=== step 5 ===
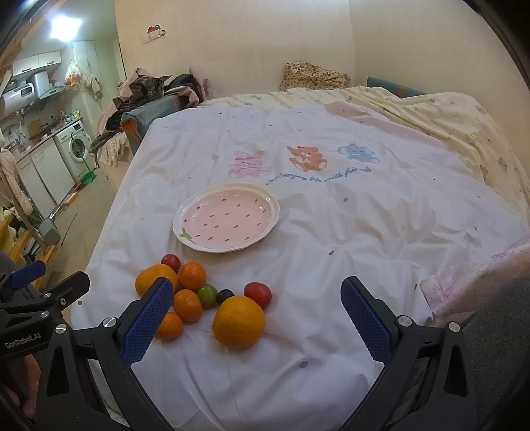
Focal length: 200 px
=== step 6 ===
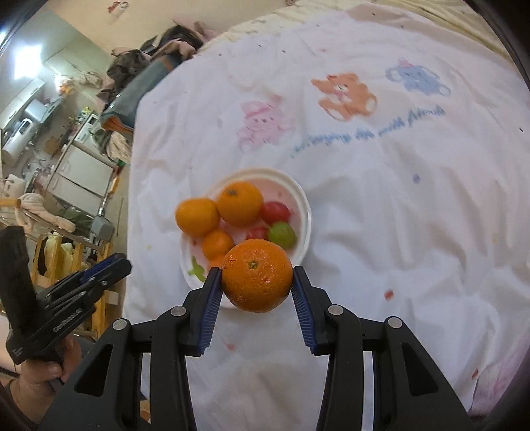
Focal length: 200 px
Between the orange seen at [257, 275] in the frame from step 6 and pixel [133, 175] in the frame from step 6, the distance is 496 mm.
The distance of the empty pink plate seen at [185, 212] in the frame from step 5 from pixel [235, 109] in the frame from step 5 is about 714 mm.
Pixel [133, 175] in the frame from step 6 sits 452 mm from the camera.
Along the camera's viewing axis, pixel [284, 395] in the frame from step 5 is 150 mm out.
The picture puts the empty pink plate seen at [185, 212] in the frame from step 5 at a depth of 390 mm.
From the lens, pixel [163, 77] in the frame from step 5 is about 1114 mm away.
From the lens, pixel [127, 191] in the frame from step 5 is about 477 mm away.
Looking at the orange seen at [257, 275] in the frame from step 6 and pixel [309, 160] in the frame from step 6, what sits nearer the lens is the orange seen at [257, 275] in the frame from step 6.
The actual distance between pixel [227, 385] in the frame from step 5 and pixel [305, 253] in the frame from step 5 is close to 210 mm.
